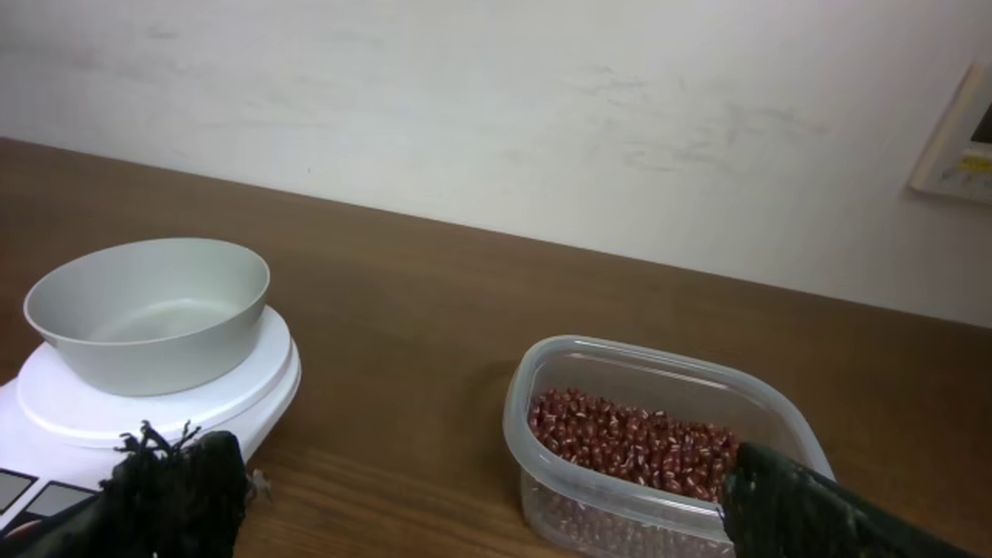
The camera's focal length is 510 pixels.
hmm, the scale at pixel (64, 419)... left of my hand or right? left
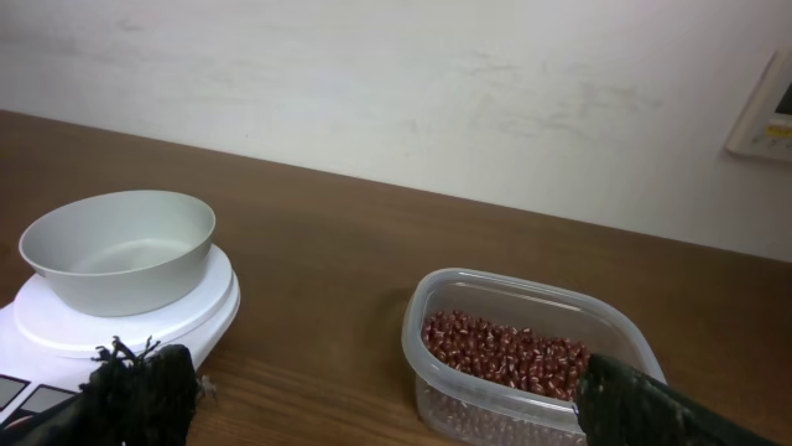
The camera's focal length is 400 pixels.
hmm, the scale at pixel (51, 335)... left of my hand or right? left
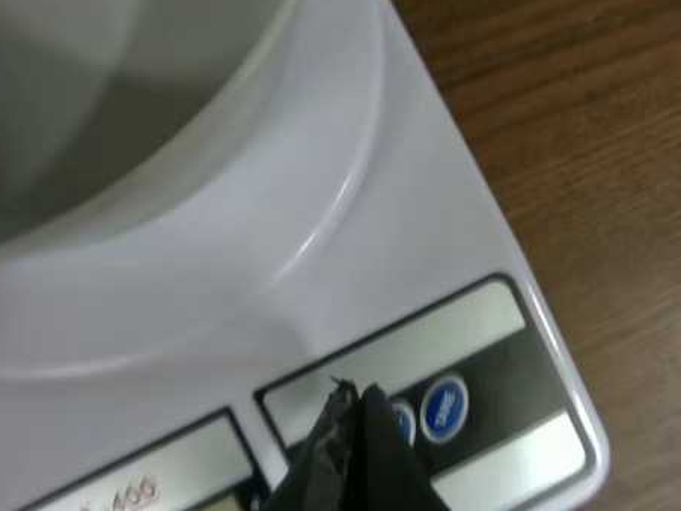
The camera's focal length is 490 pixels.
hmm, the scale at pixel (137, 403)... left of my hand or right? left
